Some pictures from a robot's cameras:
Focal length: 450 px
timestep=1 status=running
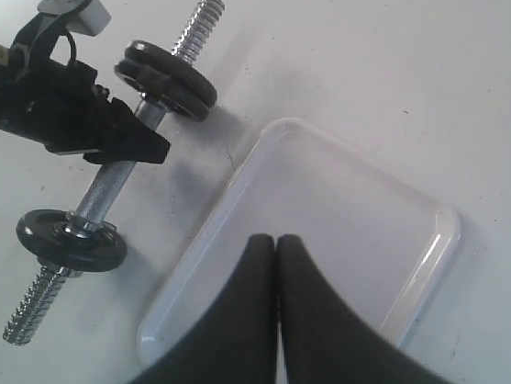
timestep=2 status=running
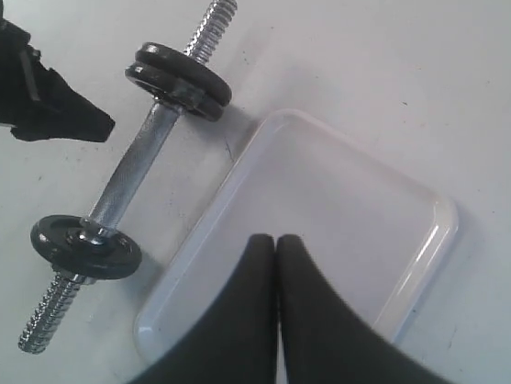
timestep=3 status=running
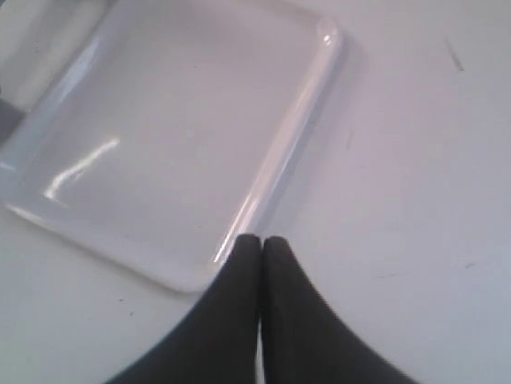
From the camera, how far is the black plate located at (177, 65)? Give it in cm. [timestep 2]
35.2 centimetres.
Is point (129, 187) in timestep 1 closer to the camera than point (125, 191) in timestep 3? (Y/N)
N.
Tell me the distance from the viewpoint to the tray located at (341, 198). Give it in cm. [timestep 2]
42.5 centimetres.
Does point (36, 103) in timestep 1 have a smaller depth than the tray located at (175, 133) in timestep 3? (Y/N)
Y.
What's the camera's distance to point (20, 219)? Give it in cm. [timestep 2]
48.0 centimetres.
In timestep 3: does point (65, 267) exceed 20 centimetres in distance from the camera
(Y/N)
Y.
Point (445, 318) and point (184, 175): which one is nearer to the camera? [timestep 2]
Point (445, 318).
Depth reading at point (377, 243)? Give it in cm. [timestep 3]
35.5 centimetres.
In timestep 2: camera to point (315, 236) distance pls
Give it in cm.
42.1 centimetres.
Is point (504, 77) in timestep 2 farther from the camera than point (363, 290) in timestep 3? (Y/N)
Y.
